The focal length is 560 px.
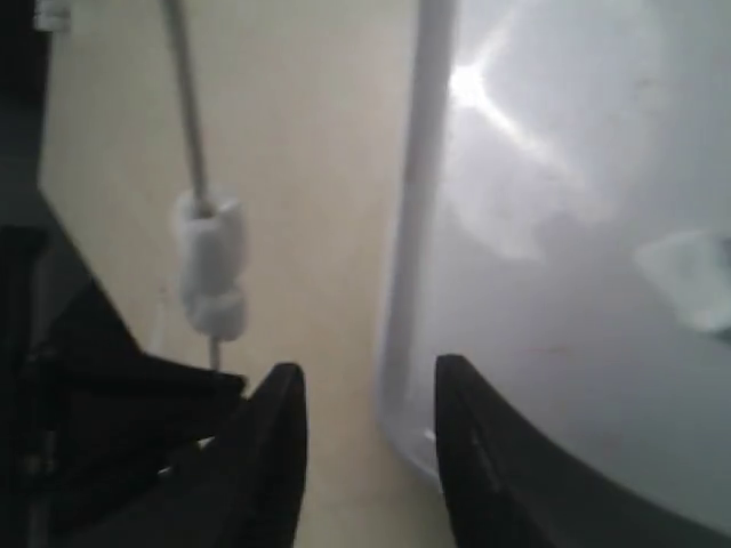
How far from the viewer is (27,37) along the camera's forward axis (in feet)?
4.586

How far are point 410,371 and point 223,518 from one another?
0.600 ft

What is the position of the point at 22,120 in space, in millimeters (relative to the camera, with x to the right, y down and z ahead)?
(-815, -309, 1356)

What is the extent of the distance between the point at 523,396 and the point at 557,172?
0.080 meters

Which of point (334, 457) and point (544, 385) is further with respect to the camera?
point (334, 457)

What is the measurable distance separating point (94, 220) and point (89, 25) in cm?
18.5

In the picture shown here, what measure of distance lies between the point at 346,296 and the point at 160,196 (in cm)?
22.8

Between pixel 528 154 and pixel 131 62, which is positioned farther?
pixel 131 62

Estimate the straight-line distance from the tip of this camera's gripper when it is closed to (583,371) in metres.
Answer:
0.097

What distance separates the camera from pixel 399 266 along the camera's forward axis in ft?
0.790

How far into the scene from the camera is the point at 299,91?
0.976 ft

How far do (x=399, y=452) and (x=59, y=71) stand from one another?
58.4 centimetres

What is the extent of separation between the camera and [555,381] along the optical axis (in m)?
0.194

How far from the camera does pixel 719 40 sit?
0.153 meters

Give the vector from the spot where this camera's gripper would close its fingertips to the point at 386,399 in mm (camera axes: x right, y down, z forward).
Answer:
(8, 32, 129)

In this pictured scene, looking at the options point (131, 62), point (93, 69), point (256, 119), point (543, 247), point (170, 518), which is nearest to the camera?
point (170, 518)

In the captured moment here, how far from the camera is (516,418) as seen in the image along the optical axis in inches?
3.55

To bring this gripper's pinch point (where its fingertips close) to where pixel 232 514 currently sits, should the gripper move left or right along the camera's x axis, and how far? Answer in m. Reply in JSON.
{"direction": "left", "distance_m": 0.017}

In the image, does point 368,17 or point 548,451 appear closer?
point 548,451

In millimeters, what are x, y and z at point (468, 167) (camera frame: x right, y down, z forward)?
(40, -32, 217)

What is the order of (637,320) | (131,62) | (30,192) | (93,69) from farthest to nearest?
(30,192)
(93,69)
(131,62)
(637,320)

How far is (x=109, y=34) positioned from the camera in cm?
50.0

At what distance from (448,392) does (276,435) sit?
3.2 centimetres

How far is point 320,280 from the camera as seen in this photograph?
0.291 m

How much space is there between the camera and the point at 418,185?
233 millimetres

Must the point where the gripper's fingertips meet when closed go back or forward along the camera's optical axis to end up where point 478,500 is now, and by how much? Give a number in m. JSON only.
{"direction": "back", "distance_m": 0.035}

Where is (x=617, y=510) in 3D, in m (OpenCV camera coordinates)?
(0.029, 0.030, 0.064)
